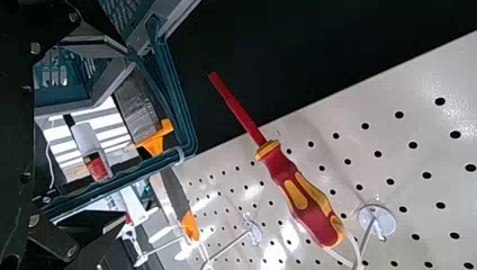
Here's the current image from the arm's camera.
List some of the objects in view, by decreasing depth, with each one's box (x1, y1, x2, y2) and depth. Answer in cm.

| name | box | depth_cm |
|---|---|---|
| metal pegboard hook | [200, 215, 262, 270] | 37.3 |
| metal pegboard hook | [352, 204, 396, 270] | 25.2 |
| white pegboard | [174, 33, 477, 270] | 22.1 |
| red and yellow screwdriver | [208, 72, 345, 249] | 20.4 |

